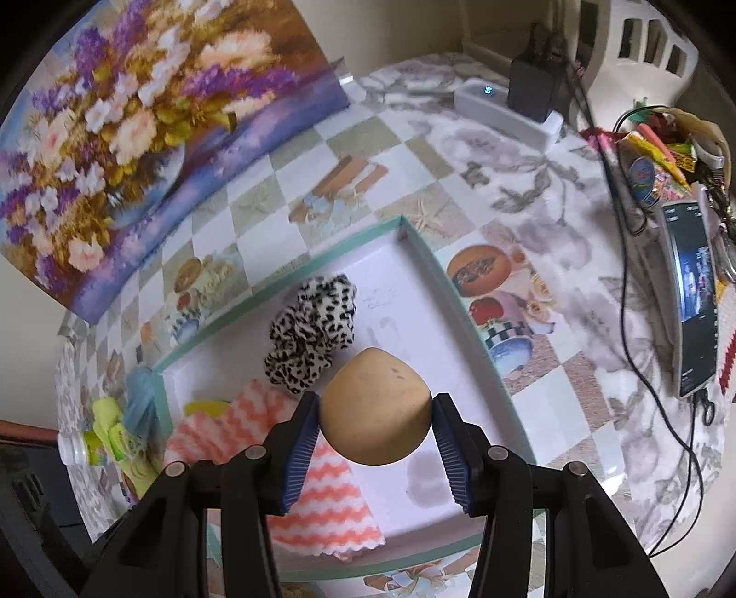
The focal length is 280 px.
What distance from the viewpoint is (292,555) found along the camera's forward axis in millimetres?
180

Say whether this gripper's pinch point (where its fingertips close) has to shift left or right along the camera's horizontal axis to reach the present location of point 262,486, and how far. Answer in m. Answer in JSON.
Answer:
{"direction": "left", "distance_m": 0.032}

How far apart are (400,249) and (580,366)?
0.165 m

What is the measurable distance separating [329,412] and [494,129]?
29.8 centimetres

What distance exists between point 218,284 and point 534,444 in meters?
0.314

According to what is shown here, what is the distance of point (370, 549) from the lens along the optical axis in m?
0.168

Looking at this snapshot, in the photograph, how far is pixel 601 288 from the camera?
16.9 cm

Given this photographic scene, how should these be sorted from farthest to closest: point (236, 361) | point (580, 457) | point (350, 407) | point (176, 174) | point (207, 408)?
point (176, 174), point (236, 361), point (207, 408), point (580, 457), point (350, 407)

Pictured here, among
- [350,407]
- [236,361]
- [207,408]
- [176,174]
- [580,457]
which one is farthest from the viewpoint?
[176,174]

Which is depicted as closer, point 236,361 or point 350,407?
point 350,407

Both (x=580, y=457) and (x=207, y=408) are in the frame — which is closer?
(x=580, y=457)

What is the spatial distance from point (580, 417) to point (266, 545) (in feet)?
0.681

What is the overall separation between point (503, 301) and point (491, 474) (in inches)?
5.80

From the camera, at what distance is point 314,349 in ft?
0.627

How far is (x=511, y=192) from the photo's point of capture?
0.203 m

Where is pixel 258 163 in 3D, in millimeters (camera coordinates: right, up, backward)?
(-140, 195, -284)

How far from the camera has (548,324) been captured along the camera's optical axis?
0.177m

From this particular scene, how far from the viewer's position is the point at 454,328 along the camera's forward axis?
0.190 metres

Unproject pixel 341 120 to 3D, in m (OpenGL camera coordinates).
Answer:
(-0.037, 0.238, -0.266)

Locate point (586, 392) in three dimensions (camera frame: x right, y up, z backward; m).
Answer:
(0.156, -0.050, -0.159)

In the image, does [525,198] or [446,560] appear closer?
[446,560]

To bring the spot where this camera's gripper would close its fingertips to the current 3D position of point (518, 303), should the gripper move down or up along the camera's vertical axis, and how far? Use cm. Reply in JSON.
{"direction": "up", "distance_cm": 5.1}

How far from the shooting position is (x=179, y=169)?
0.250 metres

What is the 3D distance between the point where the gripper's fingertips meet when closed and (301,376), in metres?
0.077

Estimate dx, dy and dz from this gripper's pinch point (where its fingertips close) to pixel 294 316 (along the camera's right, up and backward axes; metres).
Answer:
(-0.054, 0.042, -0.057)

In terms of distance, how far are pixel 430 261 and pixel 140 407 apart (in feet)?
1.092

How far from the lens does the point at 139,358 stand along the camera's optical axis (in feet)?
0.909
